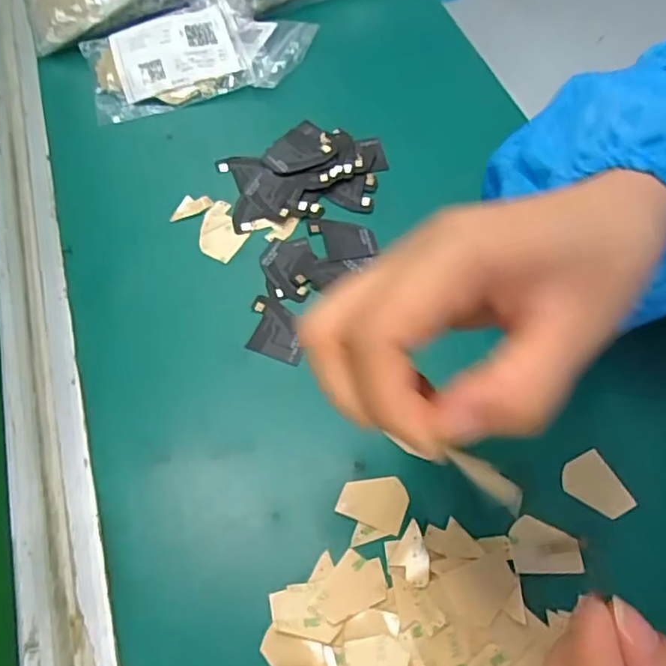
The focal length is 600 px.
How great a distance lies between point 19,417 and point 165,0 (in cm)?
31.9

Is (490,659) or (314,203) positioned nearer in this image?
(490,659)

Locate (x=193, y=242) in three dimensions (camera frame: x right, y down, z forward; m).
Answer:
(-0.080, -0.052, 0.345)

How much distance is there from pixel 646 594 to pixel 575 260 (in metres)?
0.161

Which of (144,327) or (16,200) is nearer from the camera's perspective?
(144,327)

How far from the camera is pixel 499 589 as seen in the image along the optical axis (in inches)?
9.64

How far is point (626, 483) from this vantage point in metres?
0.269

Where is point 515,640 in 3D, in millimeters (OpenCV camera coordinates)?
(71, 120, 233)

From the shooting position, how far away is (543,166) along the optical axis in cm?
25.0

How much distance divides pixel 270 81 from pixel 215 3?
7.6 cm

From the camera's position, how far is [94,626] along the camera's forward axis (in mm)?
248

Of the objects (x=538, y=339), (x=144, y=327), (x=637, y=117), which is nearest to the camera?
(x=538, y=339)

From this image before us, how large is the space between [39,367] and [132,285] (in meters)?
0.063

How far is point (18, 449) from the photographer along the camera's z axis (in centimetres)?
28.9

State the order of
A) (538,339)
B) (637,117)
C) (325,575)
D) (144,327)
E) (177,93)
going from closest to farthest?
(538,339) → (637,117) → (325,575) → (144,327) → (177,93)

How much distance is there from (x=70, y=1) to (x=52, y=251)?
20.3 cm

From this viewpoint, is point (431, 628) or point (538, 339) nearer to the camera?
point (538, 339)

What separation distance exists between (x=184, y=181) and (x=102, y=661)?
0.257 m

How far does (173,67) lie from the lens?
0.406 meters

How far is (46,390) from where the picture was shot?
0.996 ft

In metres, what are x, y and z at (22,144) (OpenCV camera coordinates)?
(-0.200, -0.122, 0.391)

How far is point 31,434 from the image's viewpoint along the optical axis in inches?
11.47

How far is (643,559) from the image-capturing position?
25.1 cm
